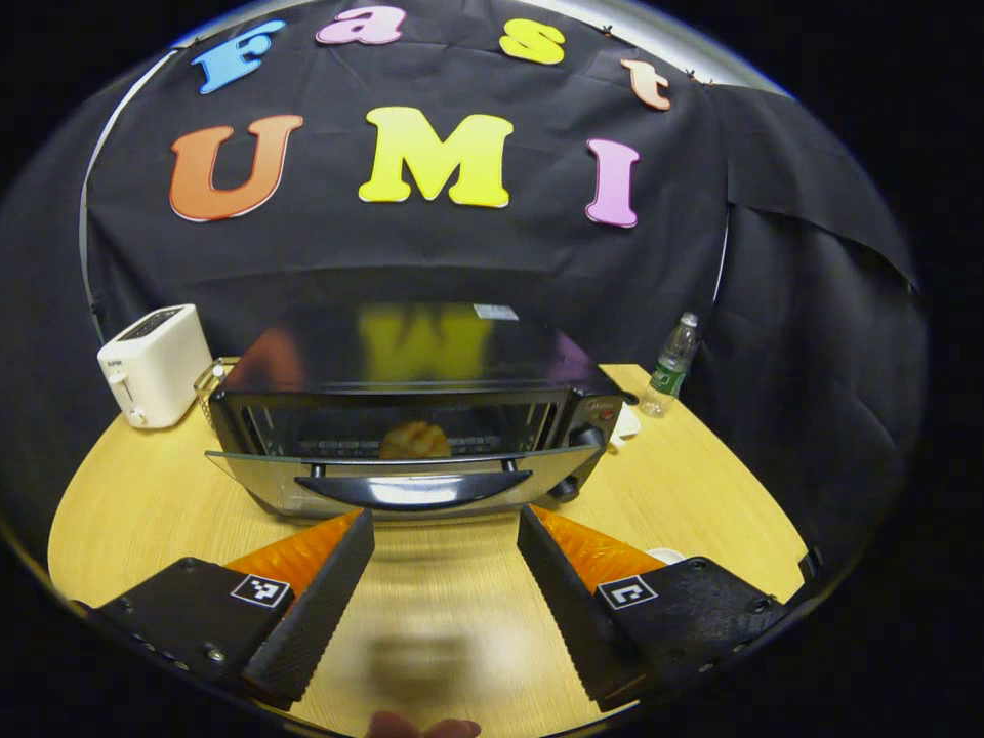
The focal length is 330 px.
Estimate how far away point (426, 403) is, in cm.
20.7
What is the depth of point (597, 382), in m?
0.233
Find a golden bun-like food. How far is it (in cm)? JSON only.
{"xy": [414, 440], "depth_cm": 29.9}
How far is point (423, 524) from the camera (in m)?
0.300
